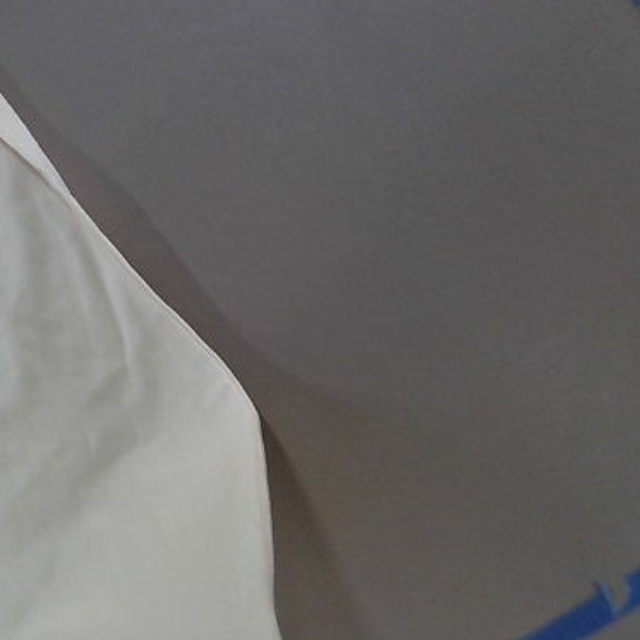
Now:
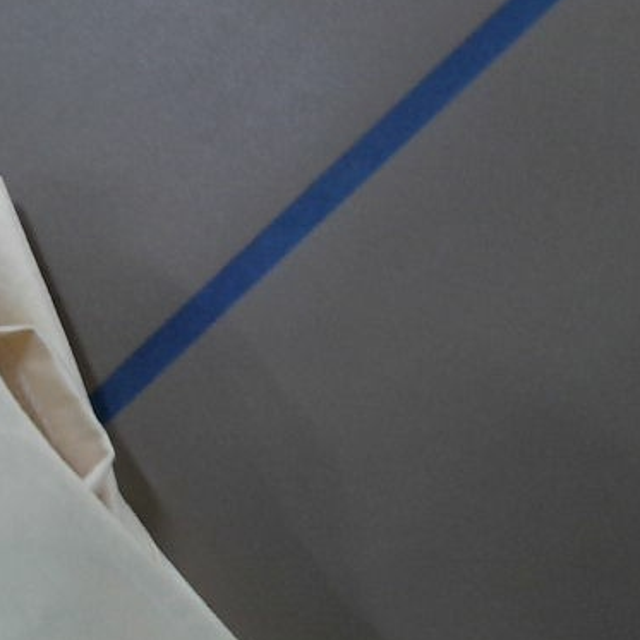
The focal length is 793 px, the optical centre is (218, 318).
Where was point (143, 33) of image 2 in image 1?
out of view
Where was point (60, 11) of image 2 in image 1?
out of view
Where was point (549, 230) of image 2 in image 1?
out of view
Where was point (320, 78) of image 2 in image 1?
out of view
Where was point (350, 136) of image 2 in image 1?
out of view
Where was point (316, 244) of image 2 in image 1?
out of view
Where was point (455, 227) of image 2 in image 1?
out of view
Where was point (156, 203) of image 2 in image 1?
out of view
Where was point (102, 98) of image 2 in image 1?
out of view
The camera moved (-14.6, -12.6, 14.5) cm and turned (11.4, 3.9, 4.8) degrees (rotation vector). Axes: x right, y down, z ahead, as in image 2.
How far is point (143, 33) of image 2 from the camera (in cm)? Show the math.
Match in image 1: out of view, so can't triangulate
Depth ≈ 24.1 cm
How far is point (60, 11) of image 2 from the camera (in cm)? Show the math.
Match in image 1: out of view, so can't triangulate
Depth ≈ 24.9 cm
